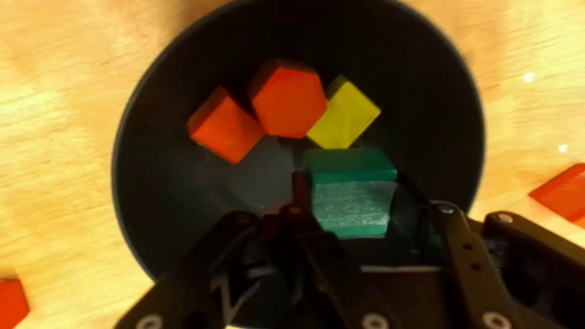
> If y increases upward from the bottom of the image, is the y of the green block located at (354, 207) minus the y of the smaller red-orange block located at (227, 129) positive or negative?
Negative
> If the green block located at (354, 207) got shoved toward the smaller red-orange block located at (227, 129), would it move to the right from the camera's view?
No
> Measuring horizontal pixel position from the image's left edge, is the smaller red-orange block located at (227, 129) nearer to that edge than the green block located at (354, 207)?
Yes
